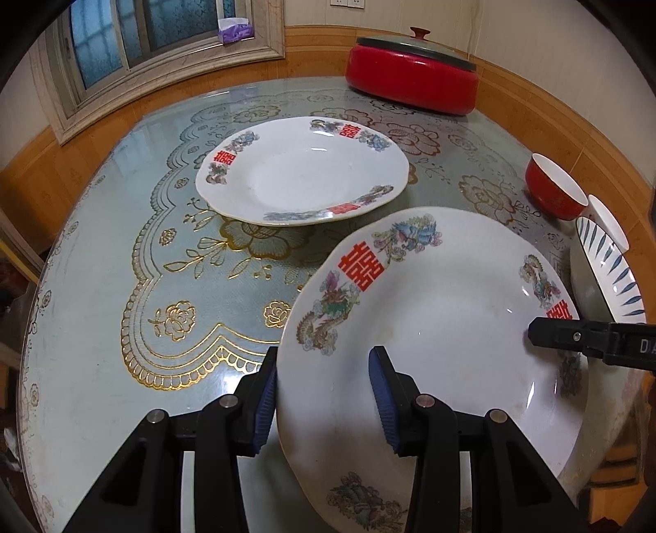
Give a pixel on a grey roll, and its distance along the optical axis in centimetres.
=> not visible
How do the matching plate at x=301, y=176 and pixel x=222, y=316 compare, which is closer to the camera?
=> pixel x=222, y=316
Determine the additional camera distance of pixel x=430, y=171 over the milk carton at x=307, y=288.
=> can't see any milk carton
